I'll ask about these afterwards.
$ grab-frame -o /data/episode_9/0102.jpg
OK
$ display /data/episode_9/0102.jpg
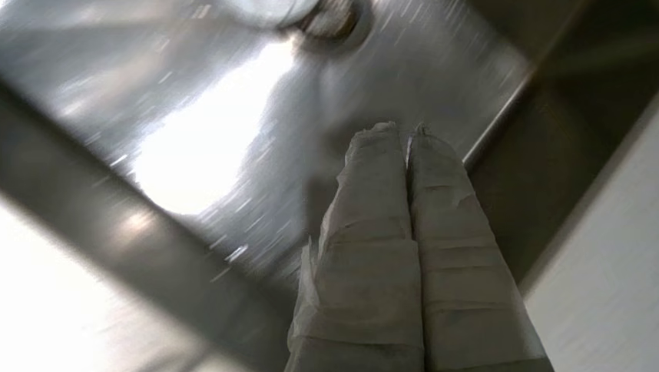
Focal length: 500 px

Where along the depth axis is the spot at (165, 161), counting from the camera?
19.9 inches.

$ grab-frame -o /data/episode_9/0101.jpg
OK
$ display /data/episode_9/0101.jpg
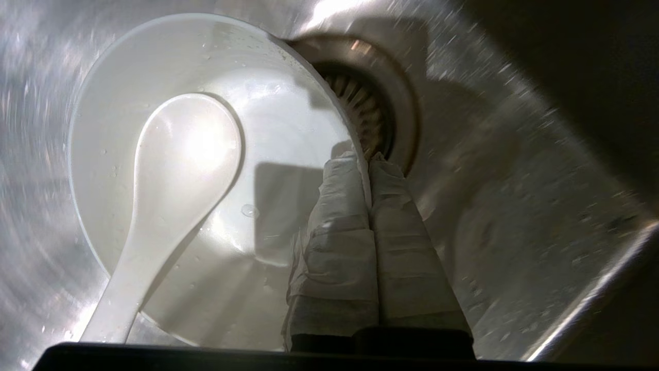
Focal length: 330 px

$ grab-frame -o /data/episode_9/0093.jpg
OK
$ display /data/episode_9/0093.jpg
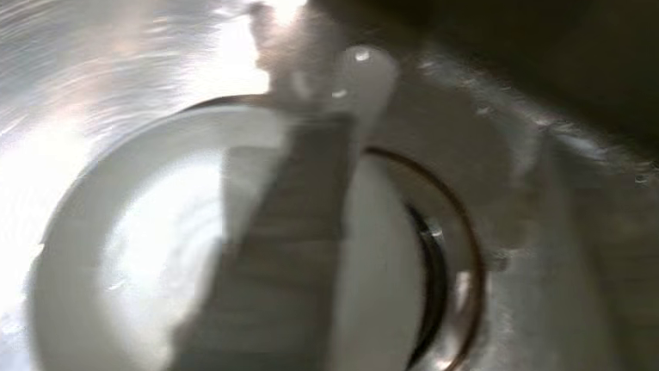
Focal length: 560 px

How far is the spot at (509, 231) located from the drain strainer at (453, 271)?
1.3 inches.

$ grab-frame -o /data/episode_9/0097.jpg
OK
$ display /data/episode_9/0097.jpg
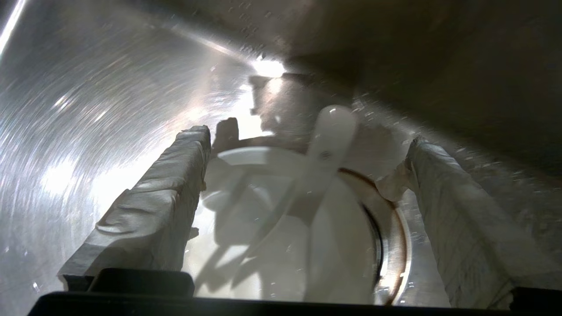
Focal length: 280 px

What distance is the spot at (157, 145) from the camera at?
8.4 inches.

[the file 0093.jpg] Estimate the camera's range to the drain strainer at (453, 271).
9.8 inches.

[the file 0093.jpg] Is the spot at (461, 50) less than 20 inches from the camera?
Yes.

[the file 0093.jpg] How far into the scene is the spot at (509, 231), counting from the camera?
10.0 inches.

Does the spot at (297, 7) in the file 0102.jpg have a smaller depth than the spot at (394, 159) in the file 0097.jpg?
No.

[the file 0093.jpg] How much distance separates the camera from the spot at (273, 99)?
10.0 inches.

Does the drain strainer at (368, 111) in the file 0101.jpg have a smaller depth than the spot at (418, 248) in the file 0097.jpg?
No.

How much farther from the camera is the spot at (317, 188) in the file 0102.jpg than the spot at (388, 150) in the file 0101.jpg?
10.8 inches.

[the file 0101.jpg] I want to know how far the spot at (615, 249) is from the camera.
10.1 inches.

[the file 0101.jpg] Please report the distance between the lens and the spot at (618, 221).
9.9 inches.

